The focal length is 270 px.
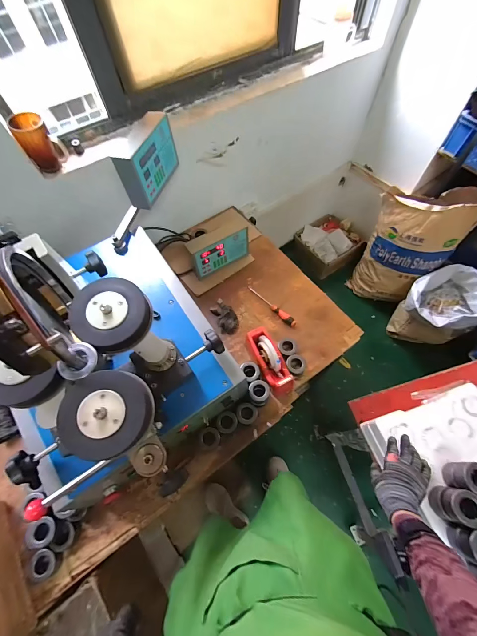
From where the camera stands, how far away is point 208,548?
0.622 meters

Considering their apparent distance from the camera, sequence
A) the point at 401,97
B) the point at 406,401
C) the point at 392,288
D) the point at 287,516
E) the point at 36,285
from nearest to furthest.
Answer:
the point at 36,285 → the point at 287,516 → the point at 406,401 → the point at 401,97 → the point at 392,288

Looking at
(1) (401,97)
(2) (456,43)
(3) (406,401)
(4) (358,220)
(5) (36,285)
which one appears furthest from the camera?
(4) (358,220)

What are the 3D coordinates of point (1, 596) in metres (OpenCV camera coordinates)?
(-0.496, 0.585, 0.565)

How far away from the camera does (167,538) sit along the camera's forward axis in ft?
3.758

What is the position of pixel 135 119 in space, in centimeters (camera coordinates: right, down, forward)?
(-31.1, -60.0, 81.4)

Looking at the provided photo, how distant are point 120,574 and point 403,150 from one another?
6.374ft

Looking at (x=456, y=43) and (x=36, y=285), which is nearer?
(x=36, y=285)

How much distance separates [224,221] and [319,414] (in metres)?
1.079

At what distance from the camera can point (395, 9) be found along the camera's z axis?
966mm

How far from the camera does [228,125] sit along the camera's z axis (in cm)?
92.8

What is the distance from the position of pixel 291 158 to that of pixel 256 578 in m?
1.481

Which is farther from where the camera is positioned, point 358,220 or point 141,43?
point 358,220

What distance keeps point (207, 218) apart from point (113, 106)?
0.475 meters

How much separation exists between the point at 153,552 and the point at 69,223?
4.142 feet

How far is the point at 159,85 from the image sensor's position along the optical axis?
80.6 centimetres

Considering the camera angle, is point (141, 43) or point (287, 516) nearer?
point (287, 516)

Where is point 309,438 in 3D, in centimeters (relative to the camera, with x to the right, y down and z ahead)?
(35.1, 59.4, 132.8)

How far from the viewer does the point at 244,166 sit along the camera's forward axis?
3.562ft

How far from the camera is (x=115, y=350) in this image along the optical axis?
479 millimetres

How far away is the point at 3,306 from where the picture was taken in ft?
1.234

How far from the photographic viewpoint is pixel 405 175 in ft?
4.274

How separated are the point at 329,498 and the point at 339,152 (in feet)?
5.673
